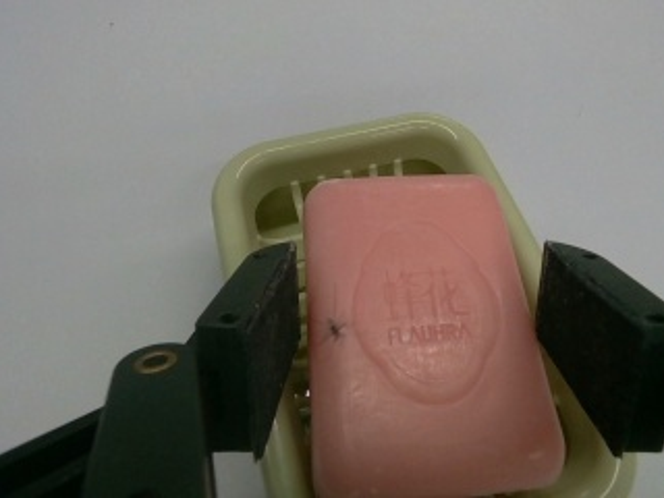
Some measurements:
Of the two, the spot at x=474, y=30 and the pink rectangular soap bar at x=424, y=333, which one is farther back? the spot at x=474, y=30
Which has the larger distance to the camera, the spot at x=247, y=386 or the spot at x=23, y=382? the spot at x=23, y=382
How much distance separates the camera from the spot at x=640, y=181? 6.6 inches
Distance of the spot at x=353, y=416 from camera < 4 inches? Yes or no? yes
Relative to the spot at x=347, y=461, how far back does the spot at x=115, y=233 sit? 3.6 inches
